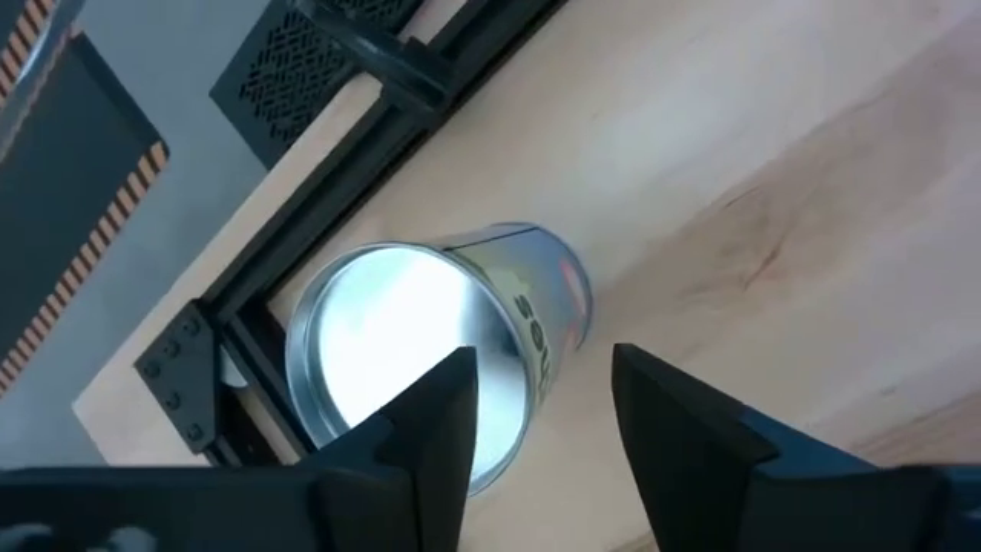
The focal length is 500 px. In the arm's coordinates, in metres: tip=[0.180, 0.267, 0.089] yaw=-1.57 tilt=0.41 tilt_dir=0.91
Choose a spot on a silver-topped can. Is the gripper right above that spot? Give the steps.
Silver-topped can: at (414, 345)
Spot straight below the gripper: (549, 358)
Offset right in the picture: about -0.034 m
Offset up in the picture: about 0.001 m
Picture right, in the arm's axes = (cos(yaw), sin(yaw)) = (cos(-1.57), sin(-1.57)) = (0.001, -1.000)
Picture up, in the arm's axes = (-sin(yaw), cos(yaw)) = (1.000, 0.001)
Move = offset right * picture right + offset up * picture up = -0.034 * (0.001, -1.000) + 0.001 * (1.000, 0.001) = (0.001, 0.034) m
Goal = tip + move = (0.180, 0.267) + (0.001, 0.034) = (0.181, 0.301) m
Distance to move = sqrt(0.001^2 + 0.034^2) = 0.034 m
Lined up (within 0.02 m)? 0.034 >= 0.02, so no
